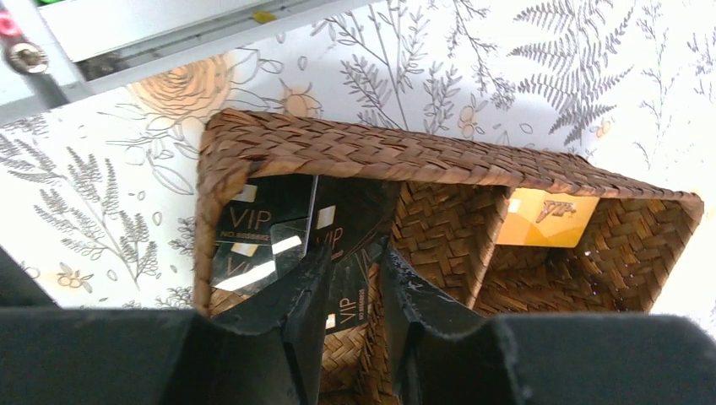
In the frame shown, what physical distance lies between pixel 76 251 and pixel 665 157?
0.41 metres

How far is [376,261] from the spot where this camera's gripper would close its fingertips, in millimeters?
80

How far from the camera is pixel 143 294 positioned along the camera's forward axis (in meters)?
0.18

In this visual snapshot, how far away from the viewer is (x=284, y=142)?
126 mm

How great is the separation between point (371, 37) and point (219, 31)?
73 mm

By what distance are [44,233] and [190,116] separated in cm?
8.2

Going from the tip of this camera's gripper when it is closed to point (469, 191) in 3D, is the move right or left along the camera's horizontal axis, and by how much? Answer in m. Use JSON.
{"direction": "right", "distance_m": 0.050}

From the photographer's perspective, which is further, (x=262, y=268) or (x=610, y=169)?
(x=610, y=169)

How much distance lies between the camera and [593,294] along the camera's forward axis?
259 millimetres

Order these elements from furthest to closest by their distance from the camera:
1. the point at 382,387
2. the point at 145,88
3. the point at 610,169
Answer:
1. the point at 610,169
2. the point at 382,387
3. the point at 145,88

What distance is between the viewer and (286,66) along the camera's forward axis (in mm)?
168

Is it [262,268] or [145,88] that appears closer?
[145,88]

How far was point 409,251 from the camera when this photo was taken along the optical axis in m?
0.20

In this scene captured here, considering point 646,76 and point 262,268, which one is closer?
point 262,268

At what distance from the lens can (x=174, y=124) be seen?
0.16 metres

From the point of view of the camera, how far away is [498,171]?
0.449 feet

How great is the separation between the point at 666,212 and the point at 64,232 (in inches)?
12.63

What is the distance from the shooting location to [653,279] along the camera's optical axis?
0.22m

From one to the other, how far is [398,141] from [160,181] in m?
0.11

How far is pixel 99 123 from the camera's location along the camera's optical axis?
0.493 ft

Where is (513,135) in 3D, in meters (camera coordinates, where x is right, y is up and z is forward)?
(0.099, 0.046, 0.233)

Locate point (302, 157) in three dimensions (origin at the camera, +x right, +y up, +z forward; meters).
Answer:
(-0.018, 0.015, 0.113)

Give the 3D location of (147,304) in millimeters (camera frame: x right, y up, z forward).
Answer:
(-111, -51, 188)

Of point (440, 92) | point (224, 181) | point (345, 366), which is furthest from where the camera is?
point (345, 366)

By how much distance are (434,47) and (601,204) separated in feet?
0.54

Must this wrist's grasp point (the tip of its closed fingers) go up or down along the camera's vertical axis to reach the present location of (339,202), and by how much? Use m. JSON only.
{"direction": "up", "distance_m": 0.021}

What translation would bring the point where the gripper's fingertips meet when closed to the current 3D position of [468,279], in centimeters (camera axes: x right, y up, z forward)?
(4.9, -1.3, 0.8)
